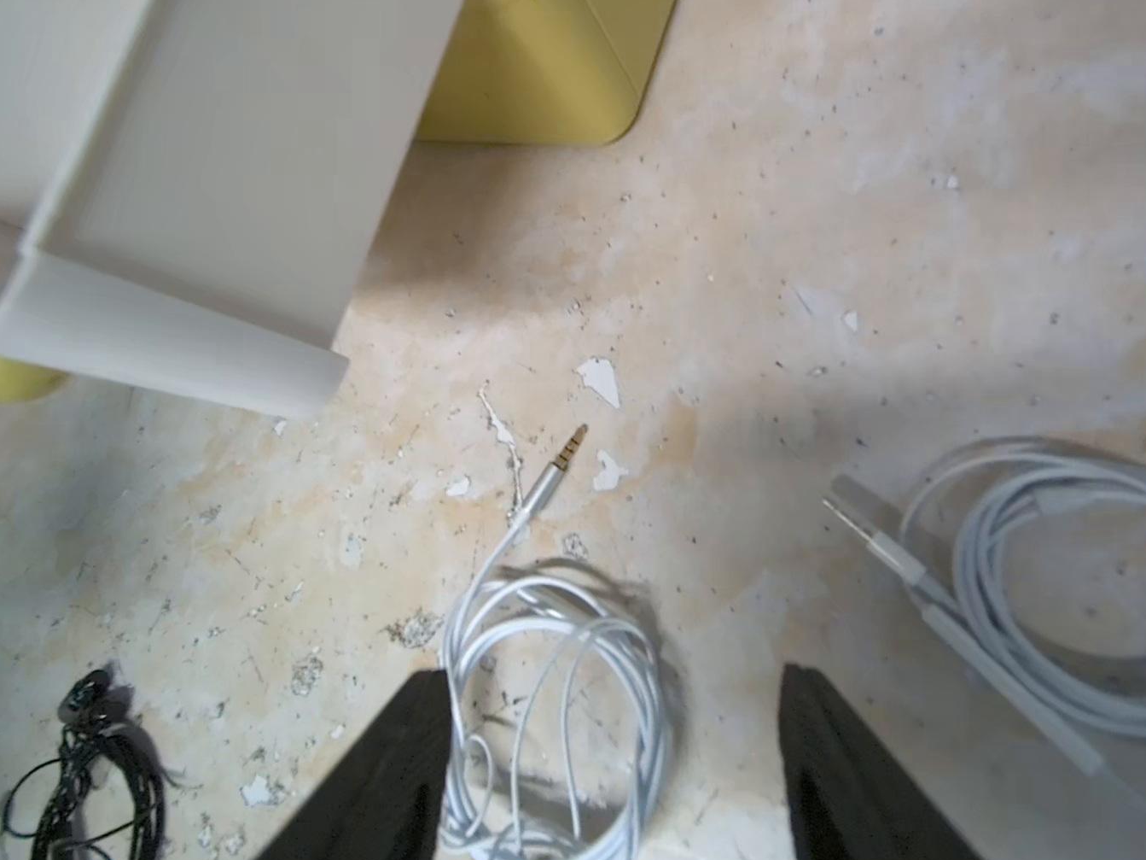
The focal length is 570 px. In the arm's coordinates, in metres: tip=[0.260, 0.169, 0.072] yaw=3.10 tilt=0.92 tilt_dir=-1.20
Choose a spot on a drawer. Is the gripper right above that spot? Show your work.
Drawer: at (151, 328)
Spot straight below the gripper: (719, 666)
Error right in the image ~ -0.062 m
Error up in the image ~ 0.055 m
Image right, in the arm's axes = (cos(yaw), sin(yaw)) = (cos(3.10), sin(3.10)) = (-0.999, 0.042)
Image up, in the arm's axes = (-sin(yaw), cos(yaw)) = (-0.042, -0.999)
Move = error right * image right + error up * image up = -0.062 * (-0.999, 0.042) + 0.055 * (-0.042, -0.999) = (0.060, -0.058) m
Target = tip + move = (0.260, 0.169) + (0.060, -0.058) = (0.320, 0.111) m
Distance to move = sqrt(0.060**2 + (-0.058)**2) = 0.083 m
Lined up (within 0.02 m)? 0.083 >= 0.02, so no
